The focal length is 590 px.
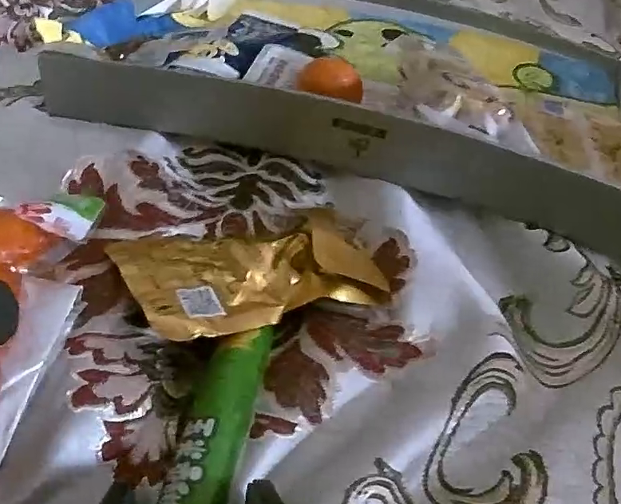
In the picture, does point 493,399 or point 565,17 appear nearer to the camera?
point 493,399

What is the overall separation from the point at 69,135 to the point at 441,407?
0.212 meters

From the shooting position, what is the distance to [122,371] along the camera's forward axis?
174 millimetres

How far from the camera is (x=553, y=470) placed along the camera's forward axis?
175mm

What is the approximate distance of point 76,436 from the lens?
154mm

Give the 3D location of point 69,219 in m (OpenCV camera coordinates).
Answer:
(-0.088, -0.014, 0.208)

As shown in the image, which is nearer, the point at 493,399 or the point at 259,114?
the point at 493,399

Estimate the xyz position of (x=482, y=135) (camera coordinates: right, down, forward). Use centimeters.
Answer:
(7.6, -5.2, 24.9)

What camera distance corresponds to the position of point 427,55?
0.307 meters

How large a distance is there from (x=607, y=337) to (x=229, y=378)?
0.151 m

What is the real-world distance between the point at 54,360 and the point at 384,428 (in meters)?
0.107

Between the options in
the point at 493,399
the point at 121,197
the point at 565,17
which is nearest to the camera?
the point at 493,399

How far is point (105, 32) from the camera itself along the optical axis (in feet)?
1.070

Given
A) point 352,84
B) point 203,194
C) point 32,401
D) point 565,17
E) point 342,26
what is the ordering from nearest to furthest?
point 32,401, point 203,194, point 352,84, point 342,26, point 565,17

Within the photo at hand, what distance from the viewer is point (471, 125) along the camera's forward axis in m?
0.250

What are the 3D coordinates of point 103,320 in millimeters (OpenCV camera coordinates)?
(-68, 22, 185)

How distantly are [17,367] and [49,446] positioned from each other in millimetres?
26

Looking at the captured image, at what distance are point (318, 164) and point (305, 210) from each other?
0.029m

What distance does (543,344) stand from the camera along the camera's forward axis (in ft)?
0.737

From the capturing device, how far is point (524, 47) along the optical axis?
1.458ft

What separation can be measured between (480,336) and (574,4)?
543mm

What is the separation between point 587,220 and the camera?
0.251m

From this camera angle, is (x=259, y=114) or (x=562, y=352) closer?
(x=562, y=352)
